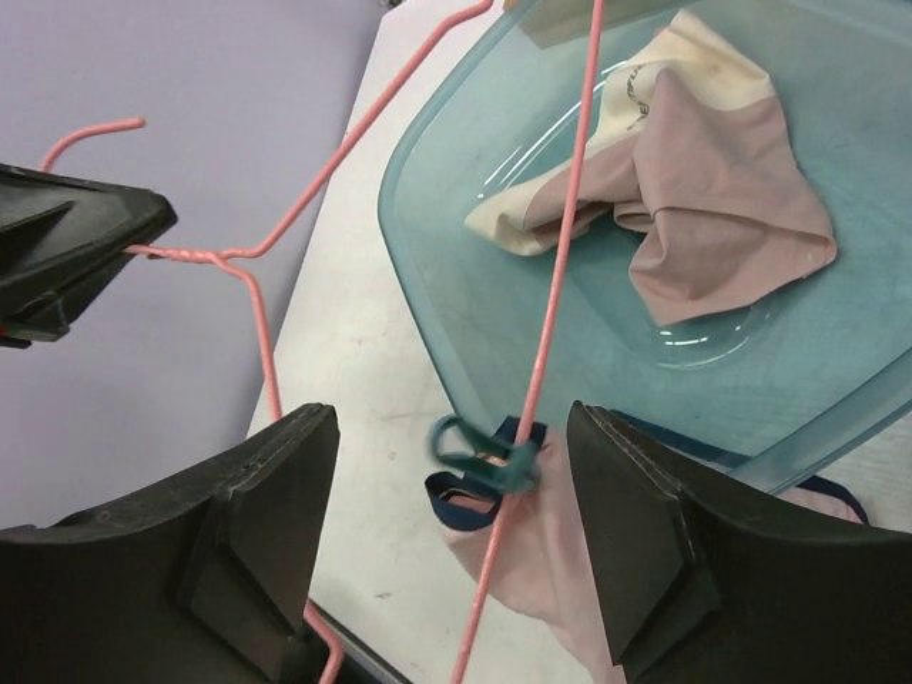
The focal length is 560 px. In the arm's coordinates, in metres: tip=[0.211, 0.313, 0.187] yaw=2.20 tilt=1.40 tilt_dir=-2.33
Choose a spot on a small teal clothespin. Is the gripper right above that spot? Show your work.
Small teal clothespin: pixel (515, 478)
Where the gripper would land: (722, 500)
Error right in the image ≈ -0.025 m
Error up in the image ≈ -0.005 m (measured in the arm's xy plane; from this camera angle, the point appears above the landing spot)
Image right, in the arm's axes = (cos(yaw), sin(yaw)) = (cos(2.20), sin(2.20)) = (-0.589, 0.808)
Image up, in the arm's axes = (-sin(yaw), cos(yaw)) = (-0.808, -0.589)
Move = error right × image right + error up × image up = -0.025 × (-0.589, 0.808) + (-0.005) × (-0.808, -0.589) = (0.019, -0.017) m
New position = tip + move = (0.211, 0.313) + (0.019, -0.017) = (0.230, 0.296) m
Length of the move = √(0.019² + (-0.017)²) = 0.025 m
Lined up (within 0.02 m)? 0.025 ≥ 0.02, so no
